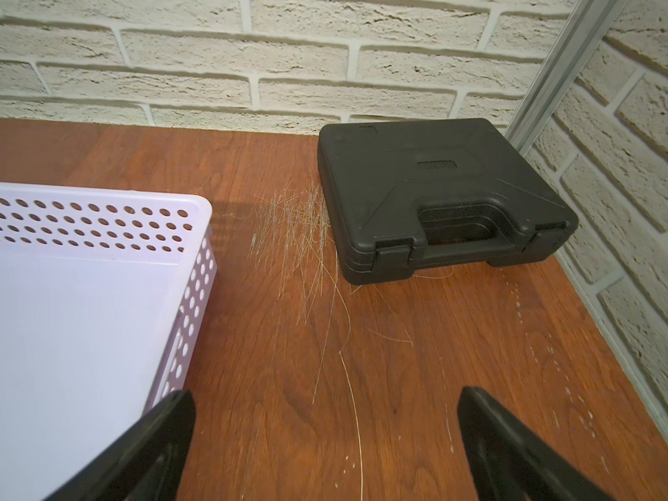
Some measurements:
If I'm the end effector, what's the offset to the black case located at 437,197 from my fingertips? Go 4.0 in right, 0.3 in up and 7.8 in forward.
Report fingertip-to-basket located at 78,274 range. The gap is 11.6 in.
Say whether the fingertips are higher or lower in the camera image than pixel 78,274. The fingertips are lower in the camera image.
